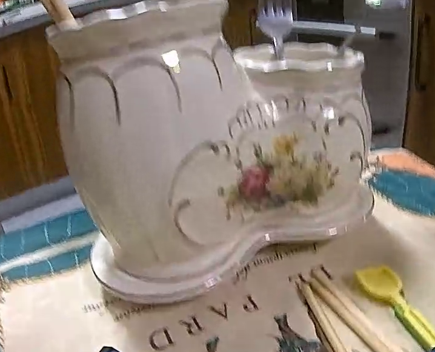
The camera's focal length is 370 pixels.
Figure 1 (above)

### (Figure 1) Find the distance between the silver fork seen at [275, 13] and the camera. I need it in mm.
252

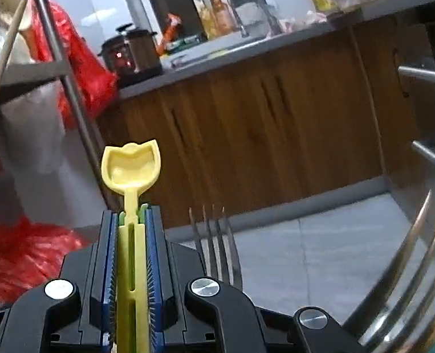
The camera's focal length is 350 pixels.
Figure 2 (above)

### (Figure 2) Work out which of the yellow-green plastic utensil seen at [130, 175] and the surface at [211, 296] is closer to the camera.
surface at [211, 296]

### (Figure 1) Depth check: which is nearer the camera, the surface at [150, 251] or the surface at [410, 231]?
surface at [150, 251]

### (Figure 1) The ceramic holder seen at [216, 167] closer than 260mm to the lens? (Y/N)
Y

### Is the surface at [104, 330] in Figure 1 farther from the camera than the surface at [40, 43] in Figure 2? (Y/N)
N

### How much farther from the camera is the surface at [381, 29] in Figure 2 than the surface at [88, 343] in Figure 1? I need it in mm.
786

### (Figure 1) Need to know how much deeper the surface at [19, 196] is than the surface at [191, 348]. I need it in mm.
1297

